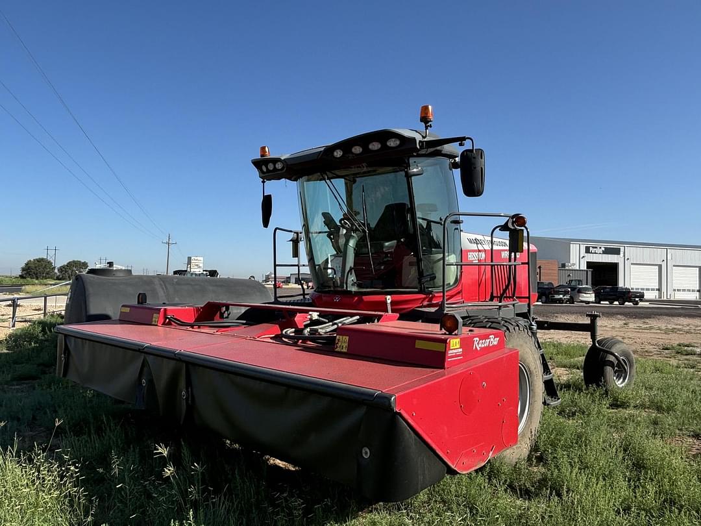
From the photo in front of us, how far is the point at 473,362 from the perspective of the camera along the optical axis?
9.02ft

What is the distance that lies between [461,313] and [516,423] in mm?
1064

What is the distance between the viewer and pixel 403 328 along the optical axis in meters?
3.16

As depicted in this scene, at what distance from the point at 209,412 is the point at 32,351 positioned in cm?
688

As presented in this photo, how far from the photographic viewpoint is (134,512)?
286cm

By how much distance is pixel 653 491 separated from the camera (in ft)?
10.3

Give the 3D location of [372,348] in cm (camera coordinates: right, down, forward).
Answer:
(13, 48, 291)

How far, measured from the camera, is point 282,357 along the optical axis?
301 centimetres

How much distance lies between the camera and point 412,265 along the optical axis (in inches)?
172

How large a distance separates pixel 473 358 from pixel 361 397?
86cm

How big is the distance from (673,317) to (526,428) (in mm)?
23121

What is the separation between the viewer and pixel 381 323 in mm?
3432

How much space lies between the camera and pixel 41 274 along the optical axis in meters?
68.6

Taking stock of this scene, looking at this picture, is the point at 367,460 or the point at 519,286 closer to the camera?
the point at 367,460

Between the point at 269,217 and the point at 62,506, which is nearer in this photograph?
the point at 62,506

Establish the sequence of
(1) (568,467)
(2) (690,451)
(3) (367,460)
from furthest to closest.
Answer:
(2) (690,451)
(1) (568,467)
(3) (367,460)

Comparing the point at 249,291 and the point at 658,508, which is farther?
the point at 249,291

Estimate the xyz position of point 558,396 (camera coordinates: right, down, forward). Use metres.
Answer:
(1.87, 1.20, 4.61)

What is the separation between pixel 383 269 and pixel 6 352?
726 centimetres

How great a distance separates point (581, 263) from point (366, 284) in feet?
164

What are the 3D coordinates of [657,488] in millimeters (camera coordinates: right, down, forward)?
(1908, 1403, 3189)

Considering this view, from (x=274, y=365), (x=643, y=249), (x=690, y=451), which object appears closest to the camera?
(x=274, y=365)

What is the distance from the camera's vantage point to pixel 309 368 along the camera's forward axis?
2701mm
